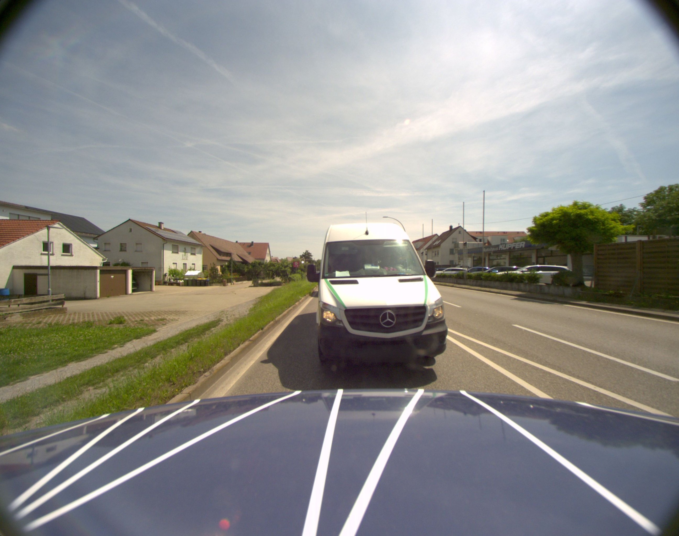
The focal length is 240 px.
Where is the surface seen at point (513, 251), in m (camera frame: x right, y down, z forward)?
(22.25, -2.41, 30.65)

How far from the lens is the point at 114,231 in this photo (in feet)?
110

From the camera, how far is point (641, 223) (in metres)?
33.4

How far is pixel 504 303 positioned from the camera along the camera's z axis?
34.1 feet

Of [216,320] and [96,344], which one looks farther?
[216,320]

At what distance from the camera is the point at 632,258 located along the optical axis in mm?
8038

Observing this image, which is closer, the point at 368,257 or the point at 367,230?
the point at 367,230

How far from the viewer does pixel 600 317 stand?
7.33 m

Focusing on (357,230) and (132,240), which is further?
(132,240)

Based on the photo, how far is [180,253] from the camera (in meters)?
37.9

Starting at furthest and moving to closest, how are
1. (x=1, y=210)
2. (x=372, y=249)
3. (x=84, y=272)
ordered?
(x=1, y=210), (x=84, y=272), (x=372, y=249)

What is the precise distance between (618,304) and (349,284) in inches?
408

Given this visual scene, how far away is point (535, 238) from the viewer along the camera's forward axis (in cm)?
1151

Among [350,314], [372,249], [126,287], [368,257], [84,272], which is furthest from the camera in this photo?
[126,287]

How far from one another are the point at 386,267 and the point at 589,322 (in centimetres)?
649

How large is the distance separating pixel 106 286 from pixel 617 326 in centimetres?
2921

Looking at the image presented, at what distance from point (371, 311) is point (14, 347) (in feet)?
31.1

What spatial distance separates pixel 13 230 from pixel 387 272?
1235 inches

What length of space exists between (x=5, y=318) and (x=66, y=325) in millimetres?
2753

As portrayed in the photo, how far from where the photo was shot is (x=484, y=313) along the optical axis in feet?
27.4

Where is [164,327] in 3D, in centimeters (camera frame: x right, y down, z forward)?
(-667, 214, 903)

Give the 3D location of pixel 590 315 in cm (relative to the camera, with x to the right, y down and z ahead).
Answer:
(803, 143, 766)

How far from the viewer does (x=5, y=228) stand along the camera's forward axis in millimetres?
19651
